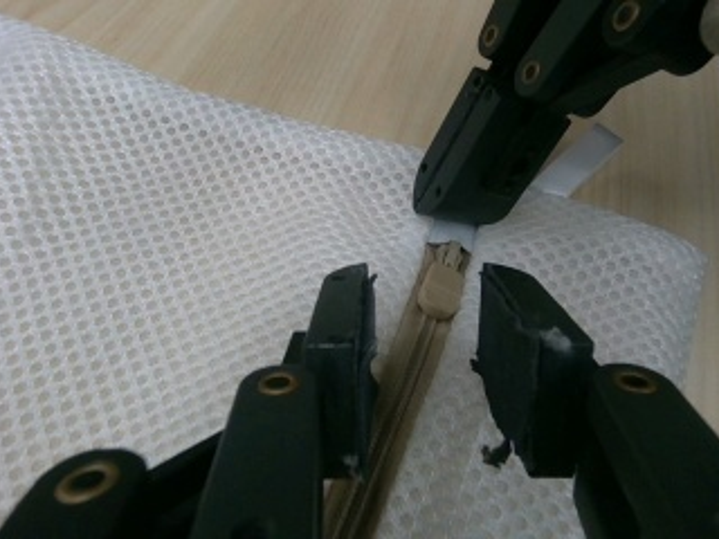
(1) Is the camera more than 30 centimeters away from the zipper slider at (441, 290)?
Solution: no
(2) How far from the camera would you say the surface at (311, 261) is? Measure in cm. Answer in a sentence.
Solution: The distance from the camera to the surface at (311, 261) is 13.2 centimeters.
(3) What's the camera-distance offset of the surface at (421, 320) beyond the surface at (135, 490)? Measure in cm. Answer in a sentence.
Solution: Measured from the camera, the surface at (421, 320) sits behind the surface at (135, 490) by 7.1 centimeters.
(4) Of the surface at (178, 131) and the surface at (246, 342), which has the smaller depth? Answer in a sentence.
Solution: Between the surface at (178, 131) and the surface at (246, 342), the one closer to the camera is the surface at (246, 342).
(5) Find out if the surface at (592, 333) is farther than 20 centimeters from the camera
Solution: no
